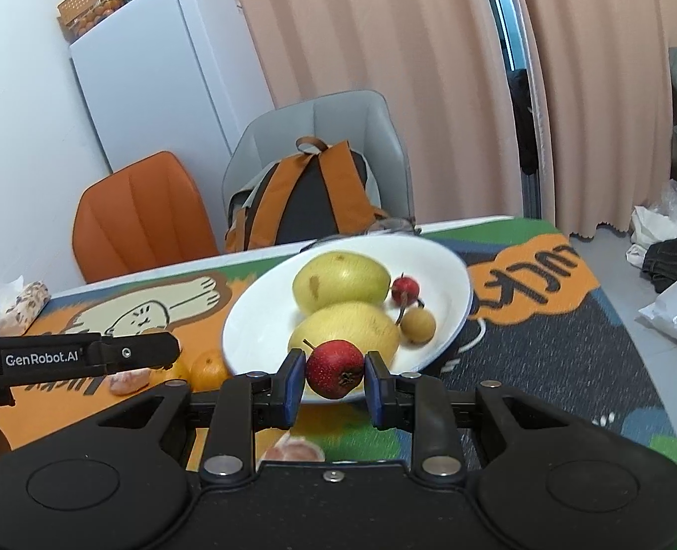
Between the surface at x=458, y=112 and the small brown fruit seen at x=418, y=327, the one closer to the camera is the small brown fruit seen at x=418, y=327.
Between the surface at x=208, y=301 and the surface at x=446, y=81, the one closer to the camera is the surface at x=208, y=301.
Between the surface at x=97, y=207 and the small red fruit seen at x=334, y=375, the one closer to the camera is the small red fruit seen at x=334, y=375.
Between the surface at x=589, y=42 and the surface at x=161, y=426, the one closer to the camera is the surface at x=161, y=426.
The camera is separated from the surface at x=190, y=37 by 87.1 centimetres.
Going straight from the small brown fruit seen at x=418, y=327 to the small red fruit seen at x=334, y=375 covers 14.4 centimetres.
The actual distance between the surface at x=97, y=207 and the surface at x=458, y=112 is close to 134.8 centimetres.
